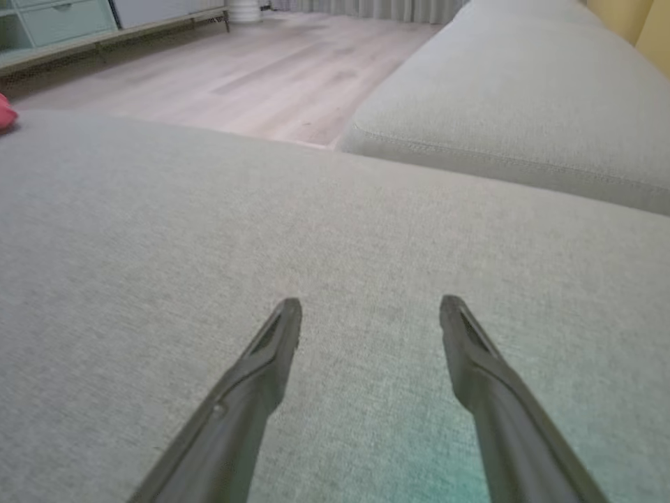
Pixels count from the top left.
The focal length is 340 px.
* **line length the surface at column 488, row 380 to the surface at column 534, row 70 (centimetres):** 65.0
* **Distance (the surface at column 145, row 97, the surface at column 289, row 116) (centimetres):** 70.8
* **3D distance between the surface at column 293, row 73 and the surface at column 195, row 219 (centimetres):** 189.6
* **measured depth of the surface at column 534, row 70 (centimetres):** 55.4
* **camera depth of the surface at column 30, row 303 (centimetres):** 17.7
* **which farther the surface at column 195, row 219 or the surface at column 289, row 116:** surface at column 289, row 116
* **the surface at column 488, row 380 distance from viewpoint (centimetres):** 7.2
